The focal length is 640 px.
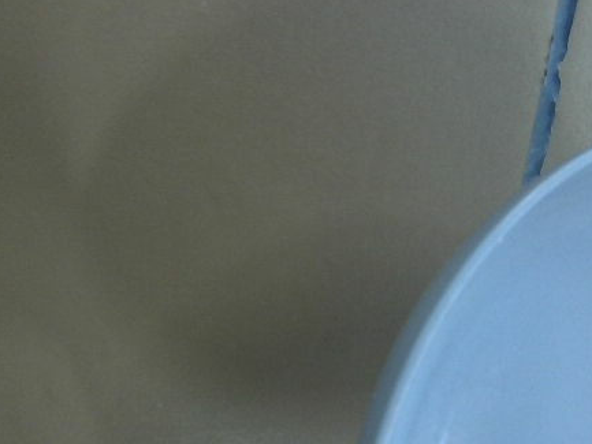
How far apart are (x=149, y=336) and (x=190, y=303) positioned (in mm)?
16

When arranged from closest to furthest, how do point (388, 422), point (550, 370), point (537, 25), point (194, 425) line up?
point (388, 422)
point (550, 370)
point (194, 425)
point (537, 25)

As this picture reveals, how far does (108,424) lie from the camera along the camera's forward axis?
8.03 inches

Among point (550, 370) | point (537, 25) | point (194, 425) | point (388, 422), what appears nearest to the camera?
point (388, 422)

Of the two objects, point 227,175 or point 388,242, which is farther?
point 388,242

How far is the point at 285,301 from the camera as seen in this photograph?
8.72 inches

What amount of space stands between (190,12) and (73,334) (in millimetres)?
102

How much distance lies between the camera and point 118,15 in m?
0.179

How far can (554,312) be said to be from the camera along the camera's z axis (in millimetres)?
182

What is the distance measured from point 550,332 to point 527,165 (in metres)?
0.092

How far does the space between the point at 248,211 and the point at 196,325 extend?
0.136 ft

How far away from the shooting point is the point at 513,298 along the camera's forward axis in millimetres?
176

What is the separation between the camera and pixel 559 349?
0.607 ft

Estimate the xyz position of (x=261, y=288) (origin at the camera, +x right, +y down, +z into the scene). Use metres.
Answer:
(-0.012, 0.023, 0.217)

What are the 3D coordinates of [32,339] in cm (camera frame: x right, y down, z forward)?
(-7.8, 3.5, 18.8)

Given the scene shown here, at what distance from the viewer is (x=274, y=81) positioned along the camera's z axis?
20.3 cm

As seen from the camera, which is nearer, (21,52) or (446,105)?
(21,52)

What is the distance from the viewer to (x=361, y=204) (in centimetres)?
22.6

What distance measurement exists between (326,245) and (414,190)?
40mm

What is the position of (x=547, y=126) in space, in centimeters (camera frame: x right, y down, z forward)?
(10.1, -3.9, 25.5)

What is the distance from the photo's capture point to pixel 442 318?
16.0 centimetres

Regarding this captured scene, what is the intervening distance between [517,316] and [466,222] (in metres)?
0.075
